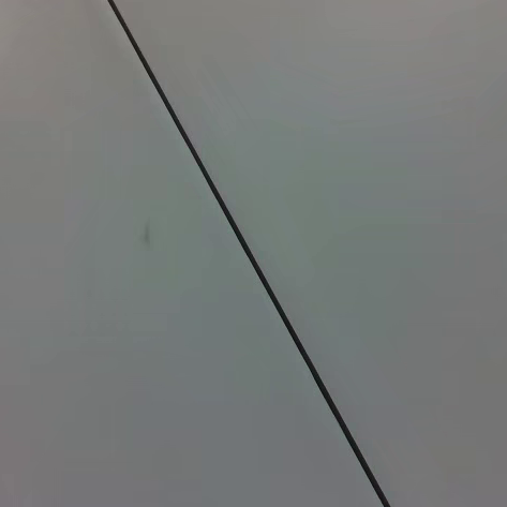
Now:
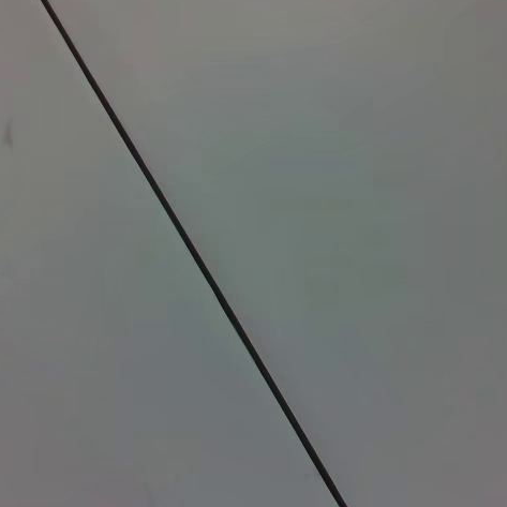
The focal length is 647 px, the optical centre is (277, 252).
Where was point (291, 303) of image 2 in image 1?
[378, 385]
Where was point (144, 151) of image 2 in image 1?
[255, 249]
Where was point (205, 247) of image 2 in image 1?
[304, 332]
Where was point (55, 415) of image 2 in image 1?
[177, 472]
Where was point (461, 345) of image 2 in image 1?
out of view
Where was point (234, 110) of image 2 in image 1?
[331, 216]
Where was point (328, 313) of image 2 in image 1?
[411, 395]
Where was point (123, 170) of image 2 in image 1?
[238, 265]
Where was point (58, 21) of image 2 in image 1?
[188, 141]
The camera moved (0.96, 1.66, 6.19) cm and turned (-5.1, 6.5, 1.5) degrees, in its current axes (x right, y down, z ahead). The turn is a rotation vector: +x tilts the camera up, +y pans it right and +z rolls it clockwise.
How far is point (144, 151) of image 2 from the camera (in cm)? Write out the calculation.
Same point in image 1: (255, 249)
Lens distortion: small
Corrected for the turn = (255, 249) rotated by (5.1, -6.5, -1.5) degrees = (180, 192)
Shift in y = 192 - 151 = 41 px
Pixels from centre = 192 - 252 = -60 px
Depth = (focal length * move down - pixels from centre * move ahead) / shift = (647 * 1.66 - (-60) * 6.19) / 41 = (1074.02 - (-371.4)) / 41 = 1445.42 / 41 = 35.3 cm
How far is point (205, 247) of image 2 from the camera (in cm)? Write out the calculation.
Same point in image 1: (304, 332)
Lens distortion: small
Corrected for the turn = (304, 332) rotated by (5.1, -6.5, -1.5) degrees = (232, 274)
Shift in x = 232 - 205 = 27 px
Pixels from centre = 232 - 277 = -45 px
Depth = (focal length * move right - pixels from centre * move ahead) / shift = (647 * 0.96 - (-45) * 6.19) / 27 = (621.12 - (-278.55)) / 27 = 899.67 / 27 = 33.3 cm
